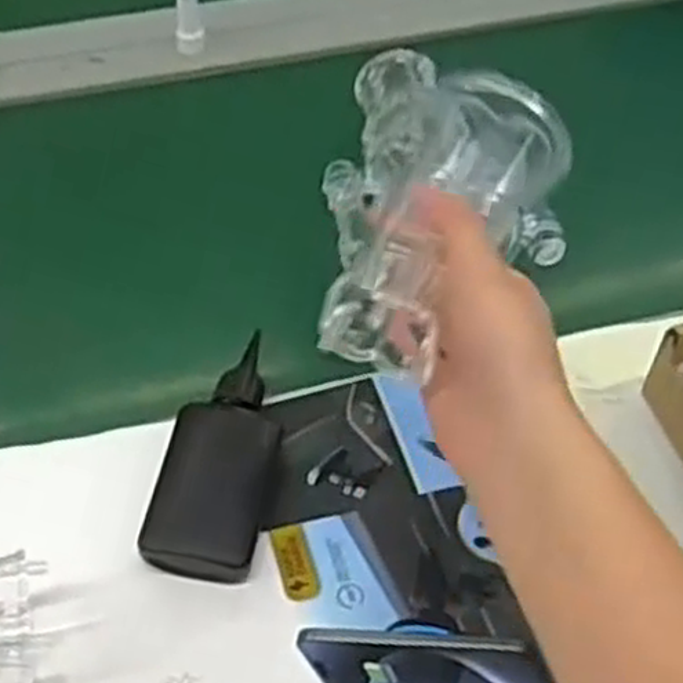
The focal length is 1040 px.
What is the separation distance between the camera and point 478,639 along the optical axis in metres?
0.487

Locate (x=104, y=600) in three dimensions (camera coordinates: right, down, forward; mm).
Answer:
(-114, 125, 489)

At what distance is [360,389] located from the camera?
576mm

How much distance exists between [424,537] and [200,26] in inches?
17.39

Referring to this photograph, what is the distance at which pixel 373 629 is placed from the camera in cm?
48.8

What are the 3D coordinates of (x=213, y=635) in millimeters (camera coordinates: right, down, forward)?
(-61, 140, 484)

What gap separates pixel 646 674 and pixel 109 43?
58.6cm

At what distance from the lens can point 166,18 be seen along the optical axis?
77.2cm

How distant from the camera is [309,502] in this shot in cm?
52.9

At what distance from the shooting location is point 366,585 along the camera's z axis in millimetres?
502

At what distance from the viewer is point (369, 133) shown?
68.3 cm

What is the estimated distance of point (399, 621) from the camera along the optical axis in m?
0.491

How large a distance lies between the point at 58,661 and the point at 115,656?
0.085 ft

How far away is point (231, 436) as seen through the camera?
1.787 ft

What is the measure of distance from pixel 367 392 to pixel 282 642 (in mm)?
154

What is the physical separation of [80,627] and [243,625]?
7.7 cm

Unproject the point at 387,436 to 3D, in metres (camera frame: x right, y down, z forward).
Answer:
(0.024, 0.052, 0.559)
